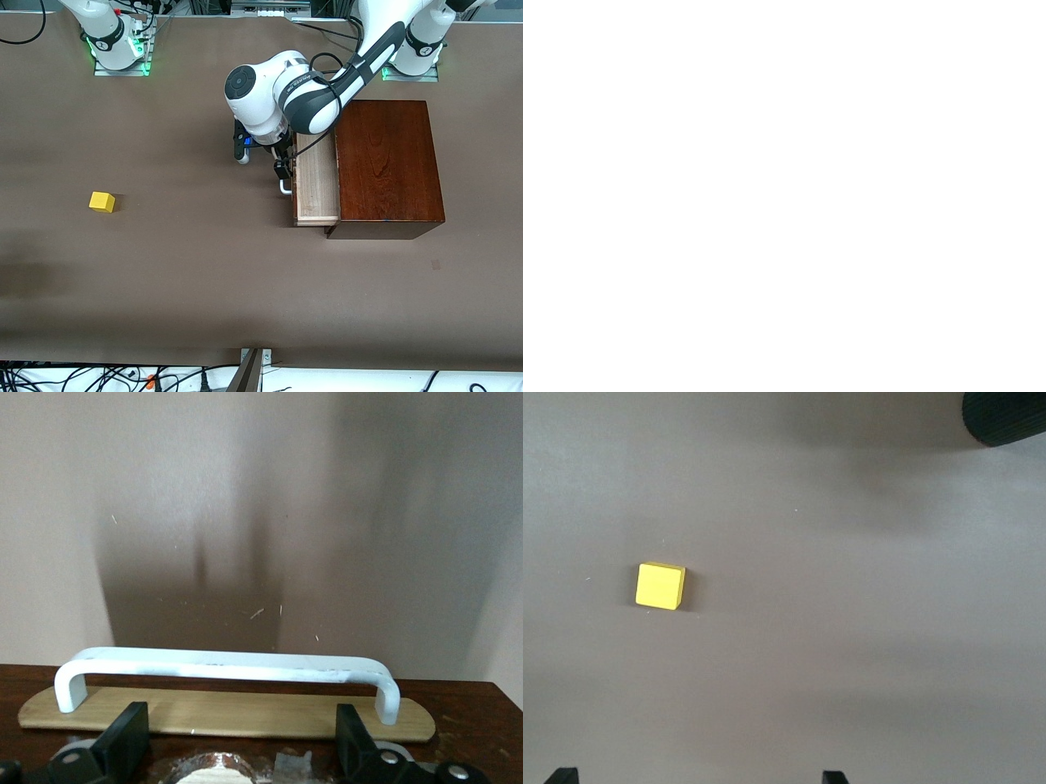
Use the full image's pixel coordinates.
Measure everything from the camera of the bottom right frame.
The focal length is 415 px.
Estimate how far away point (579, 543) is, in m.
0.535
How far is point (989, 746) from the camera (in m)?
0.588
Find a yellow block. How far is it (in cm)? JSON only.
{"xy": [661, 584], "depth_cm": 49.7}
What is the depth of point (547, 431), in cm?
50.5
